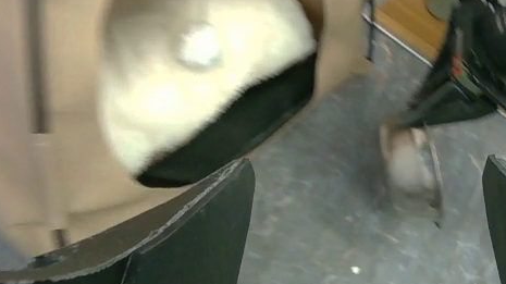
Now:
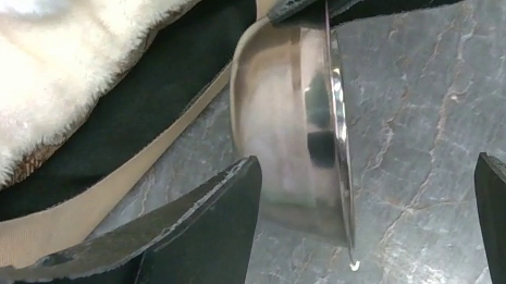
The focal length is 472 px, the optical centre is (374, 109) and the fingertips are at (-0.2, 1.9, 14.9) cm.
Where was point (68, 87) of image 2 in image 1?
[193, 114]
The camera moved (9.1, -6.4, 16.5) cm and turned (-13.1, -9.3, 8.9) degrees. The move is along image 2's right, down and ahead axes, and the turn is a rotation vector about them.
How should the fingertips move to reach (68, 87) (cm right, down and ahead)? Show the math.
Same point in image 1: (193, 114)
Lens distortion: small
Corrected for the turn = (193, 114) rotated by (13.1, 9.3, -8.9) degrees = (269, 29)
Disparity in x = 269 - 68 = 201 px
Pixels from centre = 269 - 374 = -105 px
Depth = (focal length * move right - pixels from centre * move ahead) / disparity = (472 * 9.1 - (-105) * 16.5) / 201 = (4295.2 - (-1732.5)) / 201 = 6027.7 / 201 = 30.0 cm
Right of the camera ≈ -19.7 cm
Down from the camera ≈ -1.4 cm
Offset = (right, down, depth) - fingertips = (-19.7, -1.4, 30.0) - (-0.2, 1.9, 14.9) = (-19.5, -3.3, 15.1) cm
Is that point where the fingertips would close? no
